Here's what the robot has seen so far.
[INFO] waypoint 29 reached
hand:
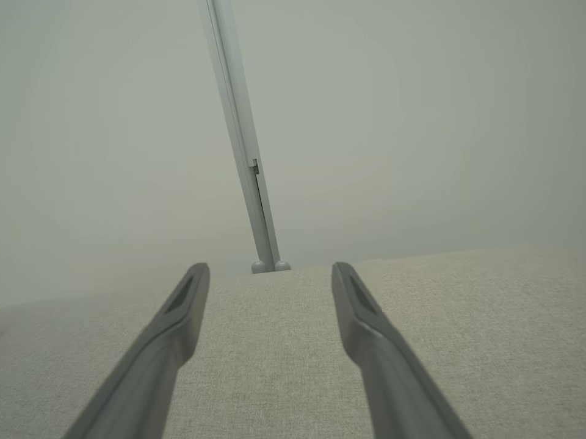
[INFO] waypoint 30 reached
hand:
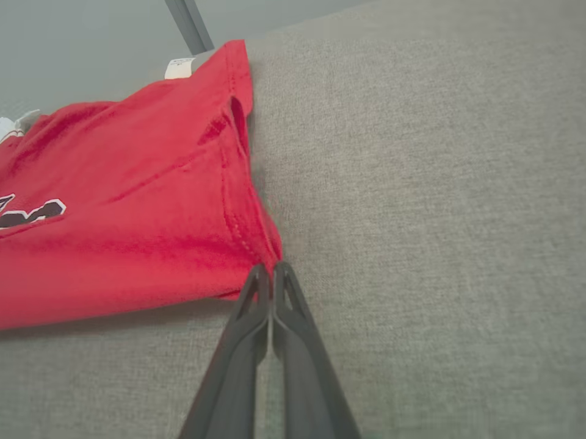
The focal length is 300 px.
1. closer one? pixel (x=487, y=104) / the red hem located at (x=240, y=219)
That's the red hem located at (x=240, y=219).
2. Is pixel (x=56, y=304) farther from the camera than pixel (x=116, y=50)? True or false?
False.
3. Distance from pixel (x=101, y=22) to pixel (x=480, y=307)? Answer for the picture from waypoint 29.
837 mm or so.
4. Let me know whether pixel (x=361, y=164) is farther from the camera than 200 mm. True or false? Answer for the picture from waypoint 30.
False.
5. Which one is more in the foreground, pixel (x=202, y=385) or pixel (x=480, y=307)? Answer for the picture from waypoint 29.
It looks like pixel (x=202, y=385) is nearer.
